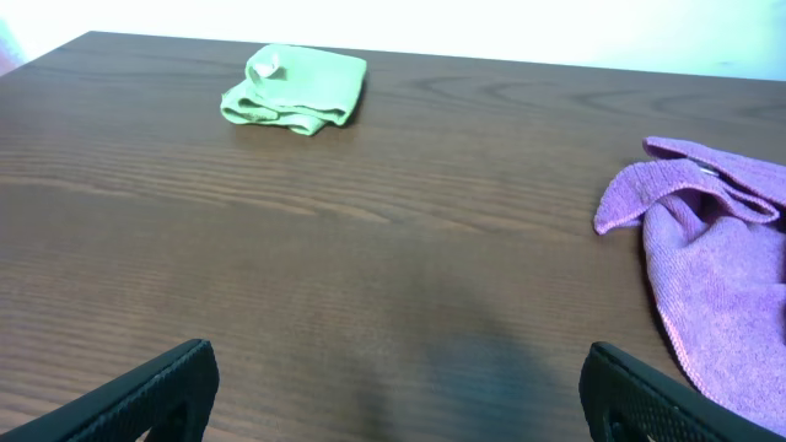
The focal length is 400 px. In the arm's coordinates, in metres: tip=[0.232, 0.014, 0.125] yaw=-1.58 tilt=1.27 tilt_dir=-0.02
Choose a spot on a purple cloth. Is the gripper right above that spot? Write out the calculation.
Purple cloth: pixel (703, 197)
Going straight down, the gripper lands: below the image
Offset right in the image: about 0.261 m
Offset up in the image: about 0.207 m
Image right, in the arm's axes = (cos(yaw), sin(yaw)) = (cos(-1.58), sin(-1.58)) = (-0.009, -1.000)
Image up, in the arm's axes = (-sin(yaw), cos(yaw)) = (1.000, -0.009)
Move = offset right * image right + offset up * image up = 0.261 * (-0.009, -1.000) + 0.207 * (1.000, -0.009) = (0.205, -0.263) m
New position = tip + move = (0.232, 0.014) + (0.205, -0.263) = (0.437, -0.249) m
Distance to move = sqrt(0.205^2 + (-0.263)^2) = 0.333 m
Lined up (within 0.02 m)? 0.333 >= 0.02, so no
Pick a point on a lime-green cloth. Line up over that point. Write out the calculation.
Lime-green cloth: pixel (299, 90)
Going straight down, the gripper lands: below the image
Offset right in the image: about -0.099 m
Offset up in the image: about 0.358 m
Image right, in the arm's axes = (cos(yaw), sin(yaw)) = (cos(-1.58), sin(-1.58)) = (-0.009, -1.000)
Image up, in the arm's axes = (-sin(yaw), cos(yaw)) = (1.000, -0.009)
Move = offset right * image right + offset up * image up = -0.099 * (-0.009, -1.000) + 0.358 * (1.000, -0.009) = (0.359, 0.096) m
New position = tip + move = (0.232, 0.014) + (0.359, 0.096) = (0.591, 0.110) m
Distance to move = sqrt(0.359^2 + 0.096^2) = 0.372 m
Lined up before the move (within 0.02 m)? 0.372 >= 0.02, so no
